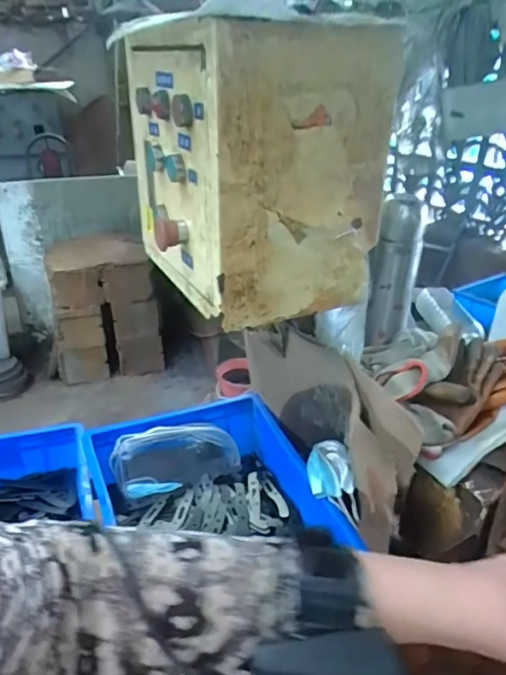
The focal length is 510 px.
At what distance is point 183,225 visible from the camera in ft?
1.95

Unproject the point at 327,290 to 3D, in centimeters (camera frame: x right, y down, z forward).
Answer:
(8.9, -5.6, 60.6)

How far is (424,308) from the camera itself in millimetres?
991

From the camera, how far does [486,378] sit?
63.6 centimetres

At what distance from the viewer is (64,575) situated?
25.4 centimetres

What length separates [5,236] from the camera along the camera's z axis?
2.58 meters

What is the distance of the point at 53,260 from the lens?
2.15 m

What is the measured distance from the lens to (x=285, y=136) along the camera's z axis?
50.8 cm

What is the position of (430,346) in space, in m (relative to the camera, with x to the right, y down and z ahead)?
(0.239, 0.012, 0.690)

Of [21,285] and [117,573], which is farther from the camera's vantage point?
[21,285]

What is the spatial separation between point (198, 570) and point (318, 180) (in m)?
0.40

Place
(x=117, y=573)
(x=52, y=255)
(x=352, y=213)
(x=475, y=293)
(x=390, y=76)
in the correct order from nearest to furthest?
1. (x=117, y=573)
2. (x=390, y=76)
3. (x=352, y=213)
4. (x=475, y=293)
5. (x=52, y=255)

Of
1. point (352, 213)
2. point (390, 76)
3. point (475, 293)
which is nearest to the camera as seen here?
point (390, 76)

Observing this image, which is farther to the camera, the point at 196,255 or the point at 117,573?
the point at 196,255

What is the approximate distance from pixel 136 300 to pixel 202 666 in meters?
2.17

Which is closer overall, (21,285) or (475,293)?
(475,293)

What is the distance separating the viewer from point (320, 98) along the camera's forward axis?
0.51 m

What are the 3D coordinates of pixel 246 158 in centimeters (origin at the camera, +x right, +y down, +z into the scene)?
(-0.6, -17.1, 48.9)

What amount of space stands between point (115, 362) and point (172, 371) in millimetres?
281

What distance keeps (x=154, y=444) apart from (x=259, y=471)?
0.19 metres

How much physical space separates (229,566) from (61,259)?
2.08 m

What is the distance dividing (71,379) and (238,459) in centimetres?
185.0

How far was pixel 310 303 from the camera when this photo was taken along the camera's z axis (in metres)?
0.61
